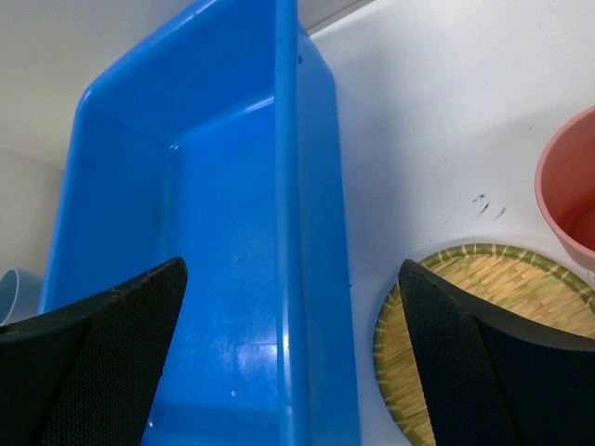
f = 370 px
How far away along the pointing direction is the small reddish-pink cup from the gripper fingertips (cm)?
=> ~8.3 cm
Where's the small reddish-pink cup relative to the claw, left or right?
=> right
